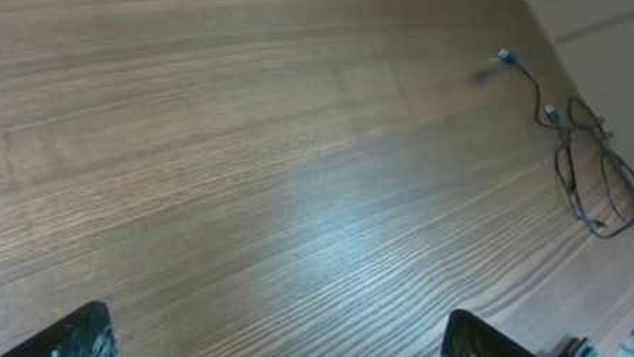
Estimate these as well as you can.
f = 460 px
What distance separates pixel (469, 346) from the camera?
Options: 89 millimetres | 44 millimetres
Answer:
89 millimetres
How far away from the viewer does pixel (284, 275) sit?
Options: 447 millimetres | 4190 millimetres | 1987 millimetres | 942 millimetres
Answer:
447 millimetres
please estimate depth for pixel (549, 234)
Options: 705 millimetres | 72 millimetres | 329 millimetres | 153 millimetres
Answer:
705 millimetres
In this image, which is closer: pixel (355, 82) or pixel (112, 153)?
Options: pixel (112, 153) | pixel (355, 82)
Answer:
pixel (112, 153)
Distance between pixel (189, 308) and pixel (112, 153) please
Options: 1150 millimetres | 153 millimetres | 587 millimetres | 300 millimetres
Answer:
153 millimetres
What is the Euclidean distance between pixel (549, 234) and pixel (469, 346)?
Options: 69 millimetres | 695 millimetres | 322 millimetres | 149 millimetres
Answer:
695 millimetres
